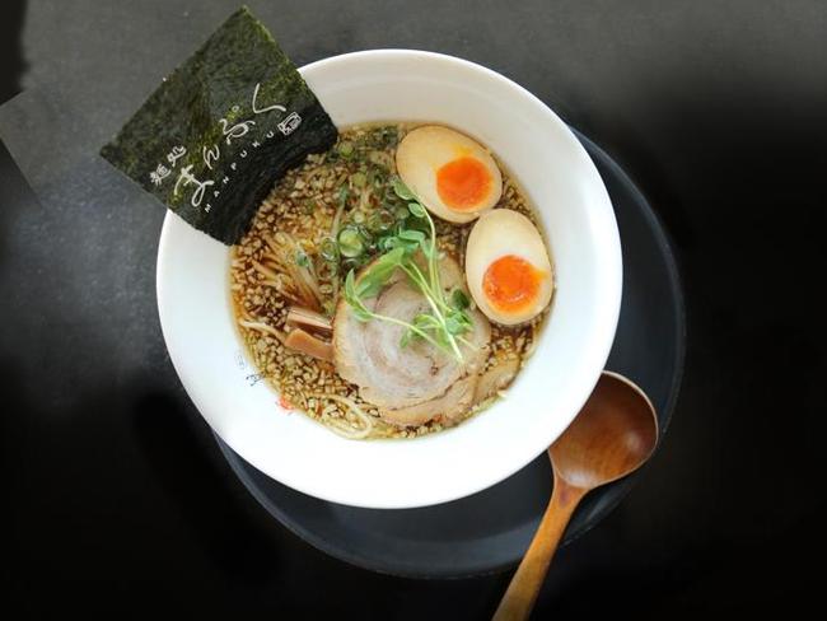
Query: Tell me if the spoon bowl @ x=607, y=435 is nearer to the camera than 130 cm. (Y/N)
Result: Y.
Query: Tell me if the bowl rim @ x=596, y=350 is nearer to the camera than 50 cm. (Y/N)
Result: N.
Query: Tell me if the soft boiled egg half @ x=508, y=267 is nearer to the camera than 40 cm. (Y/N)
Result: N.
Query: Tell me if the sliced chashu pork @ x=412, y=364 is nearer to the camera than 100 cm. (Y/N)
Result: Y.
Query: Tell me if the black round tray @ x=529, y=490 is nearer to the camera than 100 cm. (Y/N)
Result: Y.
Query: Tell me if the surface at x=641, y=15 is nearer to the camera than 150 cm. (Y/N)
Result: Y.
